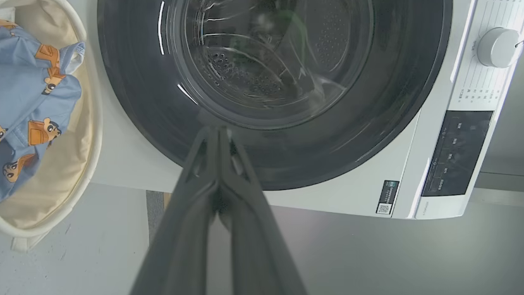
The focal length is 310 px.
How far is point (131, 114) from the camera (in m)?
0.503
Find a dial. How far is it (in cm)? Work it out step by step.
Pixel: (499, 50)
Edges: (479, 43), (521, 52)
Apparent size = √((521 - 479)² + (52 - 43)²) = 43 px
Actual size ≈ 6.2 cm
Distance from the camera = focal length · actual size / apparent size = 310 · 6.2 / 43 = 44.7 cm
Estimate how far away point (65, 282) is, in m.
0.848
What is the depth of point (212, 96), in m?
0.532
